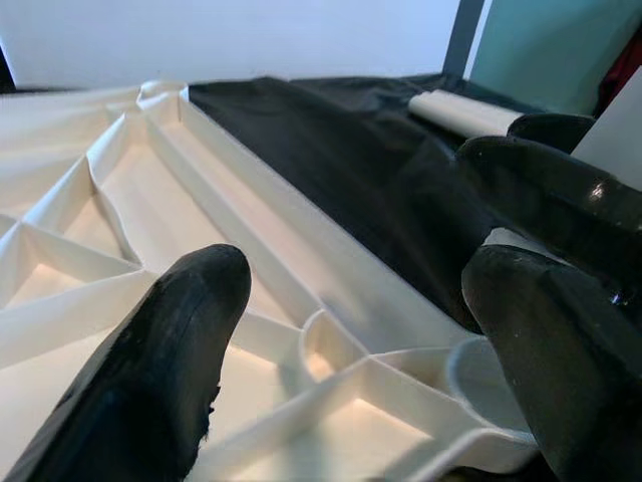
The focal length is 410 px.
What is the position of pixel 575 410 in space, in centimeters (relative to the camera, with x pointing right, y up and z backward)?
(3.9, -2.7, -6.4)

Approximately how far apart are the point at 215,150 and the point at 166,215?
0.092 meters

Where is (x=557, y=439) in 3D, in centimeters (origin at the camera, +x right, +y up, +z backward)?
(3.9, -3.4, -6.9)

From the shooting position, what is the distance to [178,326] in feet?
0.214

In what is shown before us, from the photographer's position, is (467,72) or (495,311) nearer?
(495,311)

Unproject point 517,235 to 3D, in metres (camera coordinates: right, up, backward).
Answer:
(0.060, 0.002, -0.129)

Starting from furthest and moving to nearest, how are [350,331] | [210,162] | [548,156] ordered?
[210,162], [350,331], [548,156]

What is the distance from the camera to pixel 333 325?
0.689 feet

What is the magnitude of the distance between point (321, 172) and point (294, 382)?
23.6 centimetres

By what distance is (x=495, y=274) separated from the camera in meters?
0.089

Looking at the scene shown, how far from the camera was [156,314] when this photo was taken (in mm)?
65

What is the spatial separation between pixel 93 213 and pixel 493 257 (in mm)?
279

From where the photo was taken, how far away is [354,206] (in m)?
0.342

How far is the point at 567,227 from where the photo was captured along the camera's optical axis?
0.363ft

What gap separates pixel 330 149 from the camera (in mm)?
420

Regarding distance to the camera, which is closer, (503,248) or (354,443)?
(503,248)

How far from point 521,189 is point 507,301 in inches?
1.86

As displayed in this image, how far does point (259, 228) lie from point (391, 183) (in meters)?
0.142

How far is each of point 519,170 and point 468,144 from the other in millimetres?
18

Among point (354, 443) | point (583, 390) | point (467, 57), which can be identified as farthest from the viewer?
point (467, 57)

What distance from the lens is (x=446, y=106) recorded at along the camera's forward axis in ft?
1.578

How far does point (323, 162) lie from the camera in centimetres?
40.1

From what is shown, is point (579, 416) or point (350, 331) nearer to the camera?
point (579, 416)
